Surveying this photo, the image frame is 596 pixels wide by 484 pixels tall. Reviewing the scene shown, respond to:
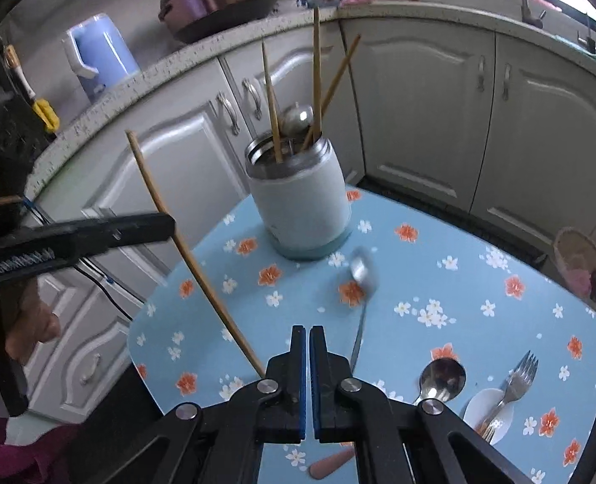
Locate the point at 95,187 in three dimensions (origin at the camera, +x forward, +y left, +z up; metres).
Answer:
(0.351, 0.356, 0.107)

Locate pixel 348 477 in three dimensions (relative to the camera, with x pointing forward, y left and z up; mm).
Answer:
(150, -43, -198)

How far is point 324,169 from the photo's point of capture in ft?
0.765

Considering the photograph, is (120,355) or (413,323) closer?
(413,323)

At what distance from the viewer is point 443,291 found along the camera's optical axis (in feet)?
0.780

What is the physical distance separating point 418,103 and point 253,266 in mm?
710

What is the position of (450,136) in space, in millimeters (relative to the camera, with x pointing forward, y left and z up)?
(662, -468, 342)

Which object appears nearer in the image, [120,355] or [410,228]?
[410,228]

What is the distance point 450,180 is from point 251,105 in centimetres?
68.8

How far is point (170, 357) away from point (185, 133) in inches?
15.96

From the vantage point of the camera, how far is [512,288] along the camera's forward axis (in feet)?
0.695

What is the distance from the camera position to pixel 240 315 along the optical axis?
28.2 cm

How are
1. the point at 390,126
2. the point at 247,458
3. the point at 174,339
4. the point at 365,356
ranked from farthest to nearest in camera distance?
the point at 390,126, the point at 174,339, the point at 365,356, the point at 247,458

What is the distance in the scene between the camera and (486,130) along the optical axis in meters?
0.550

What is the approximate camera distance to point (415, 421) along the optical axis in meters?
0.056

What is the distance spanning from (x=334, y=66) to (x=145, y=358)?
0.853 metres

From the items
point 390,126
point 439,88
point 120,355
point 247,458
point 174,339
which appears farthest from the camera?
point 390,126

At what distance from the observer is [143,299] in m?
0.507

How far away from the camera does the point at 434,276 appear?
0.823 ft

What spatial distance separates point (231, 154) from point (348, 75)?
503 millimetres

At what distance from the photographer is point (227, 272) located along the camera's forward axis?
328 millimetres

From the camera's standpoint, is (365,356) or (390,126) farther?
(390,126)

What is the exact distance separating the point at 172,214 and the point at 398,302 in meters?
0.461
